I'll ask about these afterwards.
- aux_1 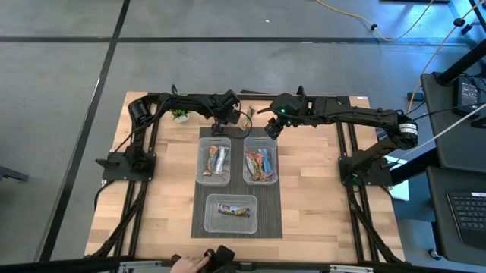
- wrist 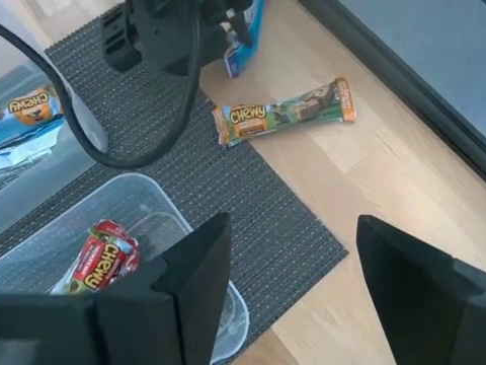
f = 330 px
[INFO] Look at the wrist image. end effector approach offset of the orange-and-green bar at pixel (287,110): 22 cm
